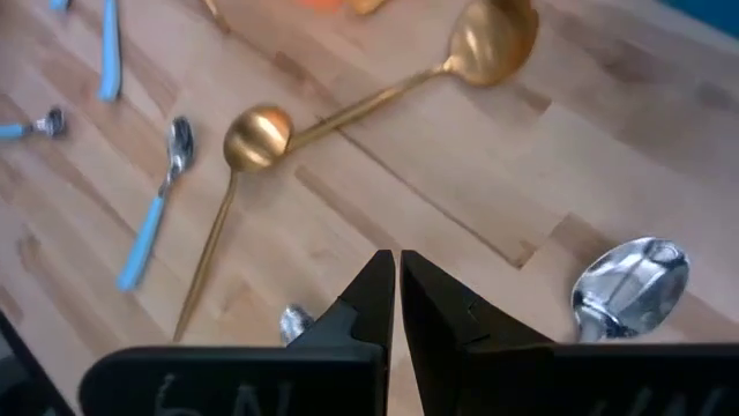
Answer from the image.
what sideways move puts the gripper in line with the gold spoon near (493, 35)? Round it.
Right: 6 cm

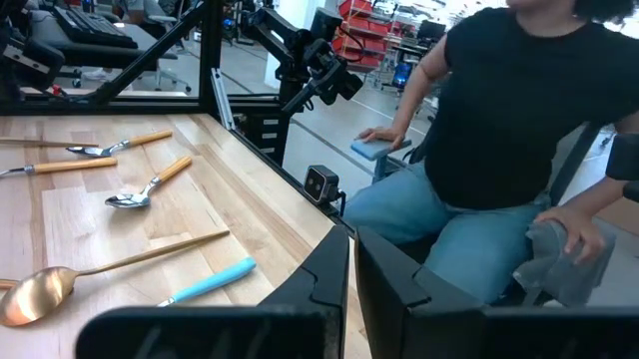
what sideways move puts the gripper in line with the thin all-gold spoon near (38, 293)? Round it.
Left: 25 cm

